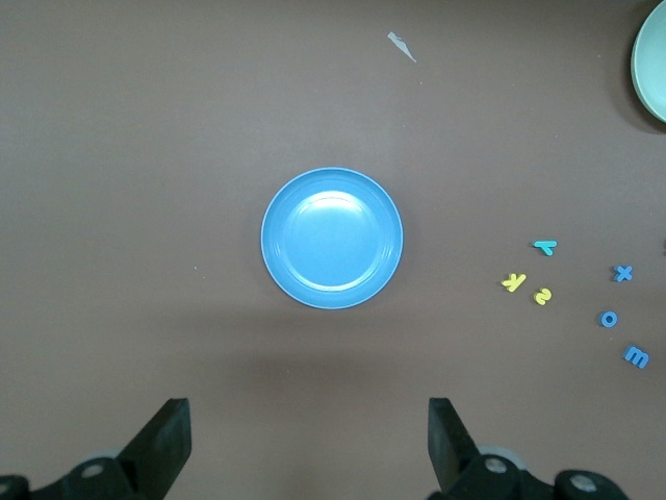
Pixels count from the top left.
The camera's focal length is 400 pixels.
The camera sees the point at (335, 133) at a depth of 22.6 inches.
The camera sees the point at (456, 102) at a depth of 22.9 inches.
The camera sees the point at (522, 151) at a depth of 23.4 inches.
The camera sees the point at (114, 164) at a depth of 22.0 inches.
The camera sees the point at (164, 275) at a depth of 22.7 inches.
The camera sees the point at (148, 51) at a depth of 21.6 inches.
